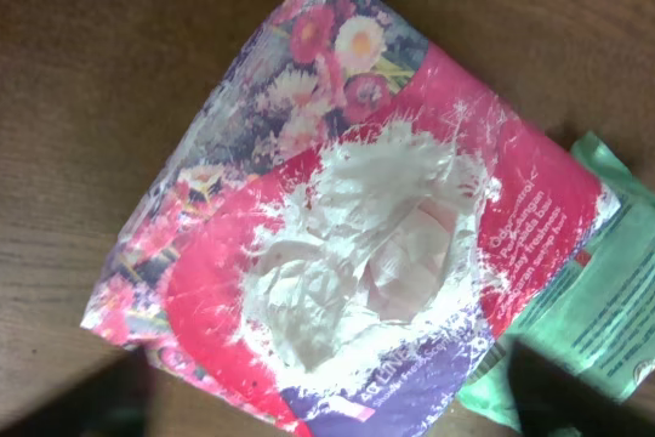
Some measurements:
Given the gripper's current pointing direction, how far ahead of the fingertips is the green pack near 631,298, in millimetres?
Approximately 56 mm.
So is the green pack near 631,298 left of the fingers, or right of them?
From what I can see, right.
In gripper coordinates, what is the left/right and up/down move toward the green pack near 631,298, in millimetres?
Go 121 mm to the right and 25 mm down.
